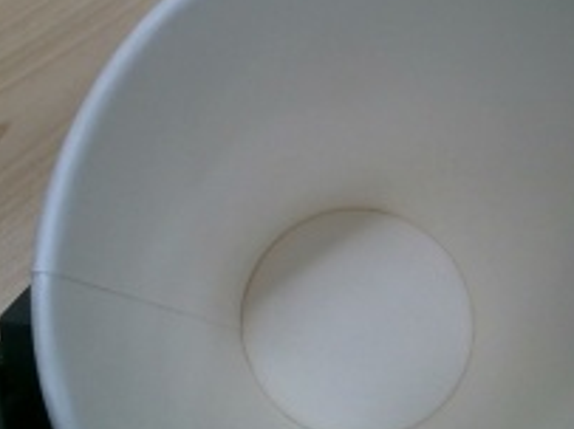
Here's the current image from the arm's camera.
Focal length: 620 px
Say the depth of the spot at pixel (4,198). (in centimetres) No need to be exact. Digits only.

16

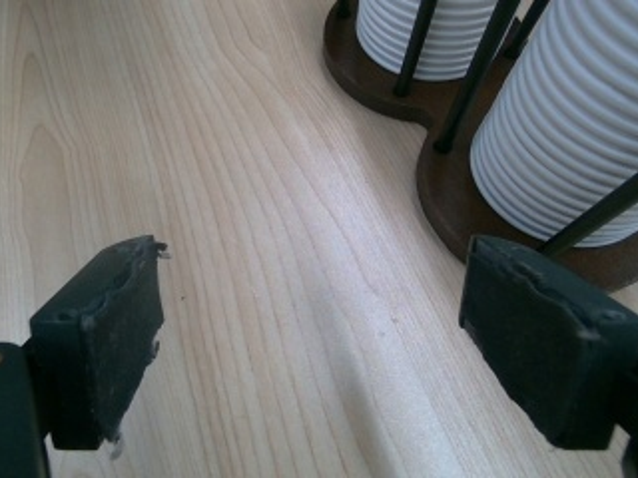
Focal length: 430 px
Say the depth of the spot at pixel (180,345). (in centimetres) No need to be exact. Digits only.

17

